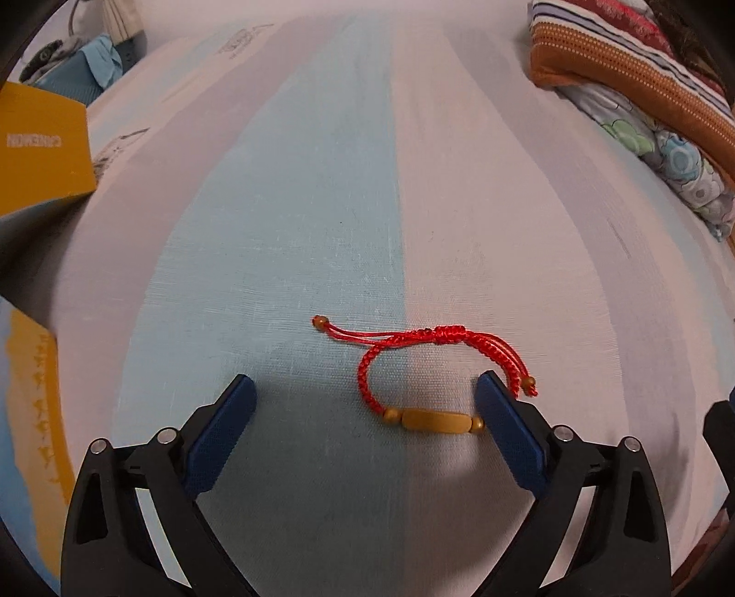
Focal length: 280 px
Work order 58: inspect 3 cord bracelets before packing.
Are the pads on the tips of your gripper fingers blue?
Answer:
Yes, they are blue.
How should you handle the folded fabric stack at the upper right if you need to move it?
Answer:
Support the stack from underneath and keep it level so the folded layers don't slide apart.
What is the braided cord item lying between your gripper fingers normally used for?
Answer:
It is normally worn around the wrist as jewelry.
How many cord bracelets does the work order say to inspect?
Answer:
3 bracelets
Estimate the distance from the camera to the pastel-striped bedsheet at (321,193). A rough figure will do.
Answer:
172 millimeters
